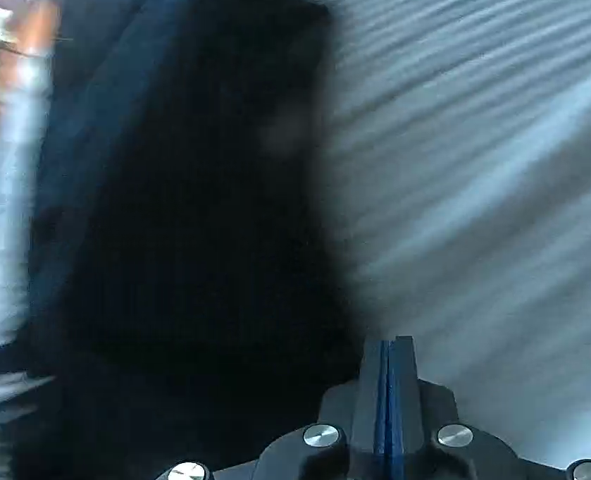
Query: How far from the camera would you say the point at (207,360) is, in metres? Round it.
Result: The camera is 0.14 meters from the point at (207,360).
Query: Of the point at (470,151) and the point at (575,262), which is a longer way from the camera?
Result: The point at (470,151) is more distant.
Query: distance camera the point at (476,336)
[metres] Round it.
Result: The depth is 0.13 meters.
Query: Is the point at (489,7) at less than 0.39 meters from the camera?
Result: yes
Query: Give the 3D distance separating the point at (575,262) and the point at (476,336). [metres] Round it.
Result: I get 0.04 meters.
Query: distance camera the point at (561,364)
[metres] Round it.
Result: I'd estimate 0.12 meters.
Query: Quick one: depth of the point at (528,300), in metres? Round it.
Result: Its depth is about 0.13 meters.
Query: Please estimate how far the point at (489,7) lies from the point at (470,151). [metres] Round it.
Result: Roughly 0.09 meters.
